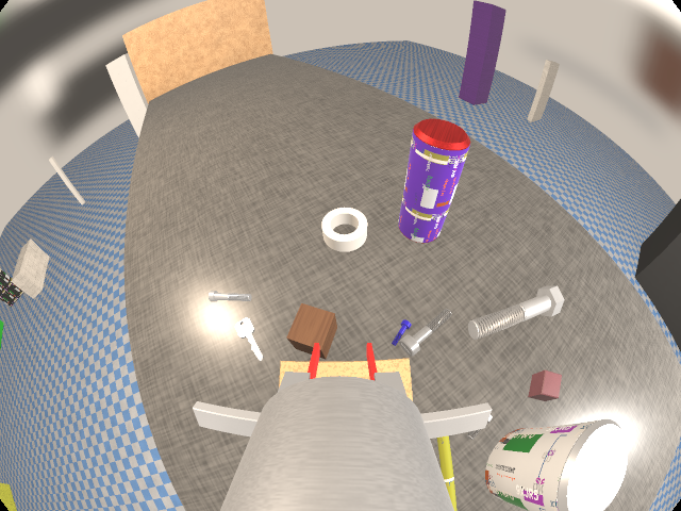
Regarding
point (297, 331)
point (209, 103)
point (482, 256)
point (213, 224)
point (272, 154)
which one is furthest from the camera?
point (209, 103)

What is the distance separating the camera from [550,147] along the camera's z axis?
158.3 centimetres

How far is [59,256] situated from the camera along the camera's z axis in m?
1.172

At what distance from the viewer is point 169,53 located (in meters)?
0.742

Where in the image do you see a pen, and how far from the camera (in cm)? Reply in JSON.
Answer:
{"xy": [447, 467], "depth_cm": 15.2}

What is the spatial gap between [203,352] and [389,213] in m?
0.271

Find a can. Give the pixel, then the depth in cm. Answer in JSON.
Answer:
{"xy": [431, 178], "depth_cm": 21.5}

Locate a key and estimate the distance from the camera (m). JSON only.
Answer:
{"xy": [247, 333], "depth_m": 0.238}

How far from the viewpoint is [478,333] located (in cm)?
20.7

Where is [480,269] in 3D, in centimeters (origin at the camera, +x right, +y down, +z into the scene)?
(16.1, 1.6, 27.0)

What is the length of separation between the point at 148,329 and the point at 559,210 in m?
0.619

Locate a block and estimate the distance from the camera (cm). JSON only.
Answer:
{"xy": [313, 330], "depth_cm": 20.5}

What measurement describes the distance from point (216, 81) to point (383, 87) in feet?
6.151

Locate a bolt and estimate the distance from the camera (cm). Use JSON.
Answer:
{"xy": [401, 331], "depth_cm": 23.0}

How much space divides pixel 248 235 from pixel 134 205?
0.286 m

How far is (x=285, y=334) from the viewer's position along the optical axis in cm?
24.0

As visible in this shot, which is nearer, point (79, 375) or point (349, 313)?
point (349, 313)

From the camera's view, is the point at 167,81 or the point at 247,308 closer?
the point at 247,308

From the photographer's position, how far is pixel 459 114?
1806mm

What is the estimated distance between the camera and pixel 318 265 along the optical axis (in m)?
0.284

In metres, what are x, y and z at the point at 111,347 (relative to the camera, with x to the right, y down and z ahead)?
(-1.058, 0.425, 0.818)

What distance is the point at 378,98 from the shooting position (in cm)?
54.6
